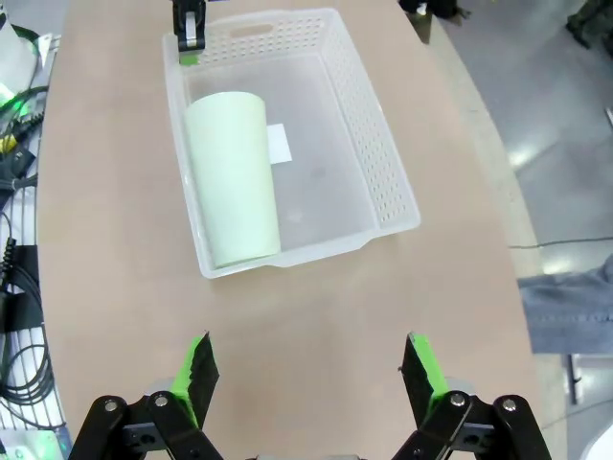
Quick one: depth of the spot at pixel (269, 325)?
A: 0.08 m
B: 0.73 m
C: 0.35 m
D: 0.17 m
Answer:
C
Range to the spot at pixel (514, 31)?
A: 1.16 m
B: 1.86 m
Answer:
B
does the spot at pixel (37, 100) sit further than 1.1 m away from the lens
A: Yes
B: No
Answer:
B
